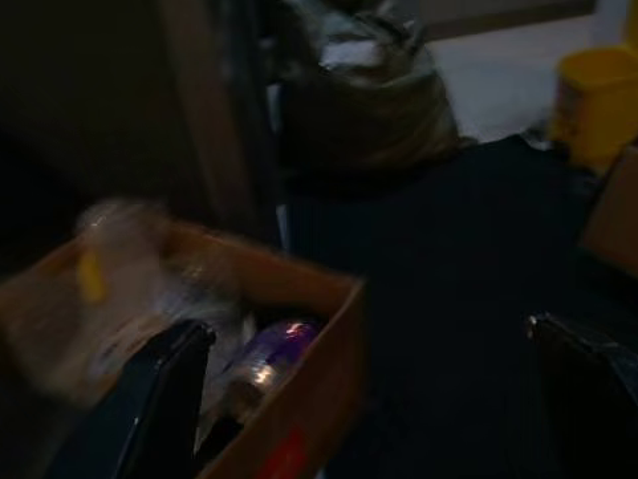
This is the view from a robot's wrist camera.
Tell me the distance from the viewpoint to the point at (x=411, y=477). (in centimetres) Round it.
Close to 89 centimetres.

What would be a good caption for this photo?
An open cardboard box of packaging and odds and ends sits in a dim room.

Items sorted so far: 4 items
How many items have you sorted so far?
I have sorted 4 items so far.

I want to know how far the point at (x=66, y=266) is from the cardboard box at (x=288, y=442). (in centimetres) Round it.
30 centimetres or so.

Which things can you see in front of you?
I can see an open cardboard box with clear plastic and a shiny purple item in it, a bulging sack, a yellow container and part of another brown box.

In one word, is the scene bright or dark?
Dark

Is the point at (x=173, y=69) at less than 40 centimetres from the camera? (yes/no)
No

